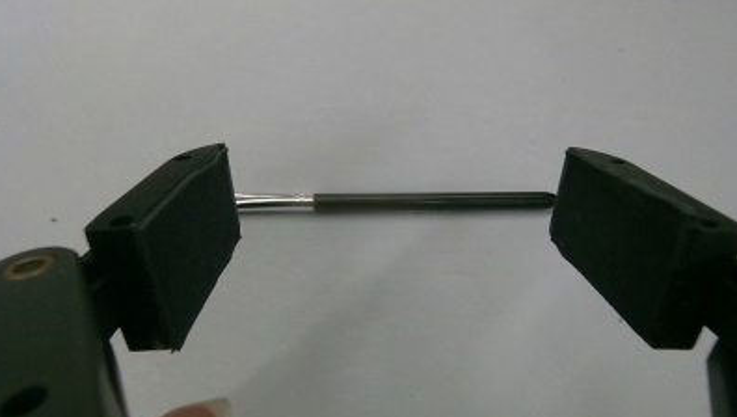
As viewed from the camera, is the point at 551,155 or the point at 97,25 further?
the point at 97,25

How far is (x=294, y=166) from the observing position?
0.605ft

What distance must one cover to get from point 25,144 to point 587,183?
243 mm

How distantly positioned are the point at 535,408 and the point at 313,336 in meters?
0.079

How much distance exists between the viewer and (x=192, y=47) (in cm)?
22.8

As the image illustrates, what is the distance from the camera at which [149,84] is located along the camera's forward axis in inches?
8.43

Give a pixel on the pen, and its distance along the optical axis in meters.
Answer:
(415, 201), 0.172 meters

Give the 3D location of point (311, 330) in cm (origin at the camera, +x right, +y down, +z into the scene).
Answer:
(-2.1, 4.5, 14.8)

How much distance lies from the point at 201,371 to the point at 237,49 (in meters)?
0.169

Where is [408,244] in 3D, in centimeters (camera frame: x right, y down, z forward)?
(1.6, 1.5, 16.4)

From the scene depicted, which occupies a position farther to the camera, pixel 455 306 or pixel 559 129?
pixel 559 129

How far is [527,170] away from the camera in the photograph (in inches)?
7.02

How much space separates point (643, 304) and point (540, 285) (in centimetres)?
8.0

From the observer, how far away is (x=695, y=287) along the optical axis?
0.225 ft

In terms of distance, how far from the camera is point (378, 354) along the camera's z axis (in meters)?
0.143

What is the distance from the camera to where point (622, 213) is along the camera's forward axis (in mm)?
80

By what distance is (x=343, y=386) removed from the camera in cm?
13.9

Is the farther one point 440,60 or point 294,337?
point 440,60
